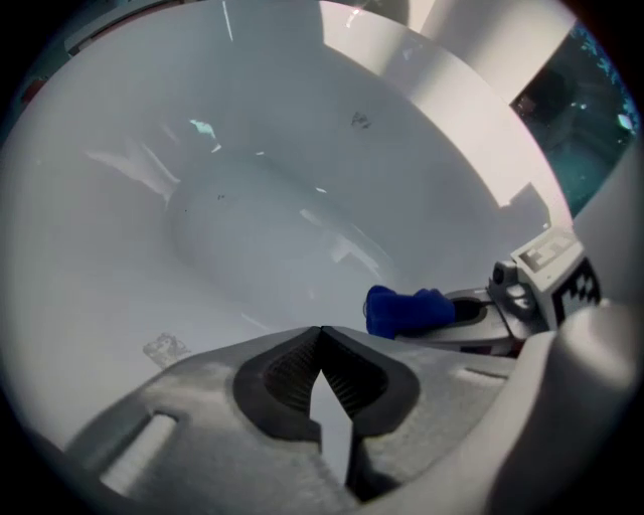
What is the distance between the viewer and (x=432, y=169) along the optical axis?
0.250m

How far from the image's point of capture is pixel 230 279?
1.063 feet

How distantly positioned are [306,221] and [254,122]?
308 millimetres

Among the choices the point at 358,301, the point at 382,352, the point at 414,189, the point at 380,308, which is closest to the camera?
the point at 382,352

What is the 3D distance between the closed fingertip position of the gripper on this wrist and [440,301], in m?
0.096

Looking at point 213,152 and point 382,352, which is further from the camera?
point 213,152

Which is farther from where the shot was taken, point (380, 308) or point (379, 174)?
point (379, 174)

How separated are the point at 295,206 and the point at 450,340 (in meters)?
0.382

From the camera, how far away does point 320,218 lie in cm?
37.8

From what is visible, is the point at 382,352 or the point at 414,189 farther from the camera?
the point at 414,189

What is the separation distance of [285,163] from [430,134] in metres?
0.341

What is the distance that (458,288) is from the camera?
32.3 cm

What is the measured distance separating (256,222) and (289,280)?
0.539 feet

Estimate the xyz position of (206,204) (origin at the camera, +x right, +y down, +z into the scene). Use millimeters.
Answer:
(-302, -136, 329)

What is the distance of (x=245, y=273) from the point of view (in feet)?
1.098

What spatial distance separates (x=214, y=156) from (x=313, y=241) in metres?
0.368

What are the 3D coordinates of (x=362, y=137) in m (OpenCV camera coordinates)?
(0.087, -0.259, 0.273)

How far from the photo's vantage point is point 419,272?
0.378m

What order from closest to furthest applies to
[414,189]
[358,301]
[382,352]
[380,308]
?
[382,352]
[380,308]
[414,189]
[358,301]

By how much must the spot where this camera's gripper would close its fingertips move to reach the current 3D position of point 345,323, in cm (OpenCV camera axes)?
(5.0, 11.5, 25.4)

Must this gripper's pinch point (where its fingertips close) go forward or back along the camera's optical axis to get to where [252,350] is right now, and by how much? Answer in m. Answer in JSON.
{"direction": "back", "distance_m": 0.045}

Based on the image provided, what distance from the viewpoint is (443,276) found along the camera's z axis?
1.129 feet

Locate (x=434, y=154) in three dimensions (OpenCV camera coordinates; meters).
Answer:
(0.222, -0.205, 0.228)

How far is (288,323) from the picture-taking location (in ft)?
1.116

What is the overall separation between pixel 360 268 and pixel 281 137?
0.400 metres

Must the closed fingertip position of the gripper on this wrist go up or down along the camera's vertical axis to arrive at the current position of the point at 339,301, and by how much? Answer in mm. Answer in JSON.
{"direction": "down", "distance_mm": 58}

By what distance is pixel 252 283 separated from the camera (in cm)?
33.5
